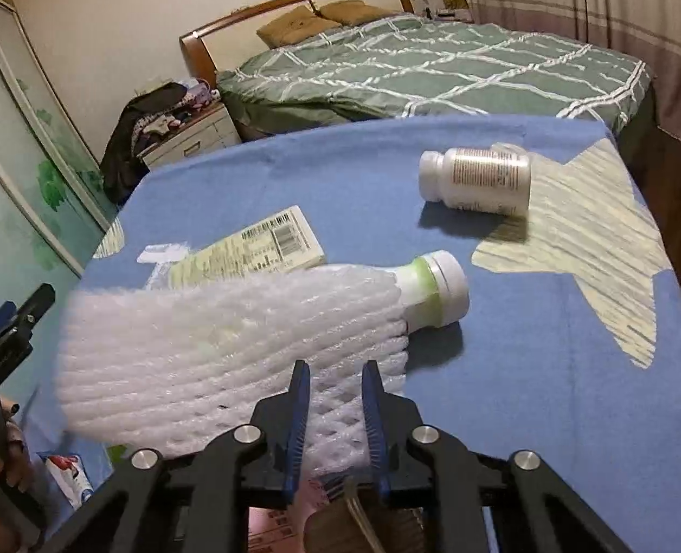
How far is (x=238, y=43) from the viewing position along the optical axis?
5.901 ft

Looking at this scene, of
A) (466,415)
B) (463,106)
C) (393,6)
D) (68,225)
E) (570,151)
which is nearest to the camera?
(466,415)

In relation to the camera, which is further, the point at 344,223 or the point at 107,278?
the point at 107,278

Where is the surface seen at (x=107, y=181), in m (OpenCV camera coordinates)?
(-1.443, -0.611, 1.640)

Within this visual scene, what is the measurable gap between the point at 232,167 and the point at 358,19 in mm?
2253

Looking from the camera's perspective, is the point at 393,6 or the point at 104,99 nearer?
the point at 104,99

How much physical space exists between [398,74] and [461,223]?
111.5 cm

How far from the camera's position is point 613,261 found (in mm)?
181

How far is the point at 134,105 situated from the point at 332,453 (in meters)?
2.138

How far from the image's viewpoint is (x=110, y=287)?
31.6cm

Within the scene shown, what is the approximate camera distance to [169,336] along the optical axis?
136 mm

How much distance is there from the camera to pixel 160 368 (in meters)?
0.127

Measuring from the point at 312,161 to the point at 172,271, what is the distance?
0.187 metres

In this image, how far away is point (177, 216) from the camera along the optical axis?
0.363 metres

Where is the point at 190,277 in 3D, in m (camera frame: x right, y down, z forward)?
(-0.112, 0.000, 0.231)

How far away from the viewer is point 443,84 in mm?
907

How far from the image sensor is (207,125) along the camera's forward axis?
1.731 meters

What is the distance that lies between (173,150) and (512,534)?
6.810ft

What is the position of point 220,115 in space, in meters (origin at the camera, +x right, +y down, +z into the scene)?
(-0.710, -0.974, 1.745)

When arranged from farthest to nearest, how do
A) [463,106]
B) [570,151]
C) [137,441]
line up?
[463,106] → [570,151] → [137,441]

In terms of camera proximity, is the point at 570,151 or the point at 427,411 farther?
the point at 570,151

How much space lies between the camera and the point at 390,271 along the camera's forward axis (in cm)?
17.5

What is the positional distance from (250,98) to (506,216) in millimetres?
1611
